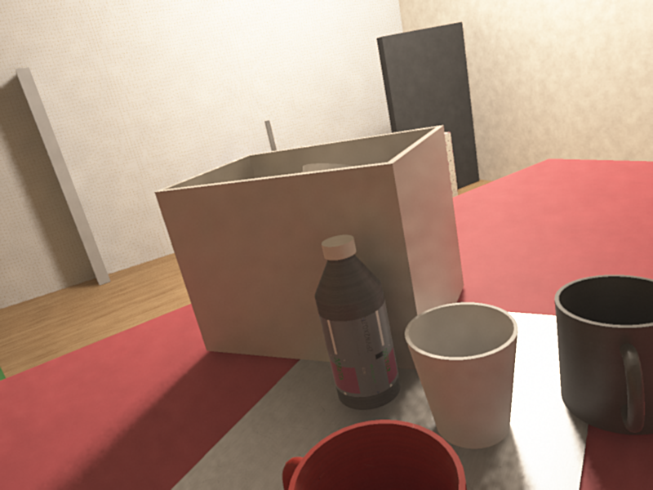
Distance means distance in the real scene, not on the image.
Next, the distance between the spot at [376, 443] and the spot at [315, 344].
about 275mm
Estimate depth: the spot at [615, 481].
about 342mm
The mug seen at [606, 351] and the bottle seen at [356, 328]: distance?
about 196mm
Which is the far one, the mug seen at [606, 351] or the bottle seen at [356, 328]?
the bottle
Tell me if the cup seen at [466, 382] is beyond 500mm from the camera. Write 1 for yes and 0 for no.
0
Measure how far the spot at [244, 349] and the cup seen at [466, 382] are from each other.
about 329mm
